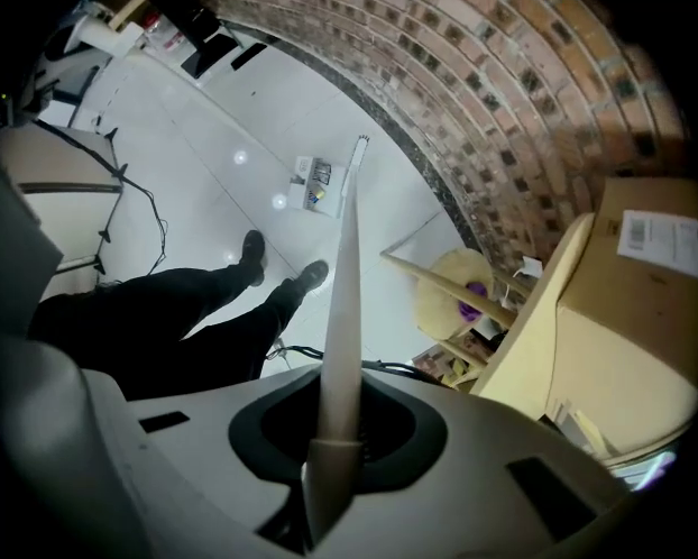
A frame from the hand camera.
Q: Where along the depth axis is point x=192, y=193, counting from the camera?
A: 662 mm
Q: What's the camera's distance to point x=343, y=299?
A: 108 mm
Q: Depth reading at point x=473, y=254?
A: 556 mm
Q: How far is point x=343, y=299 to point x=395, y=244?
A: 760 mm
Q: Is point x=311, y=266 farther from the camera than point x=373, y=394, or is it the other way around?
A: point x=311, y=266
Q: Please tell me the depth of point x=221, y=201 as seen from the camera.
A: 695 mm
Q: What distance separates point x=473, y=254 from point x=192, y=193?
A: 1392 mm
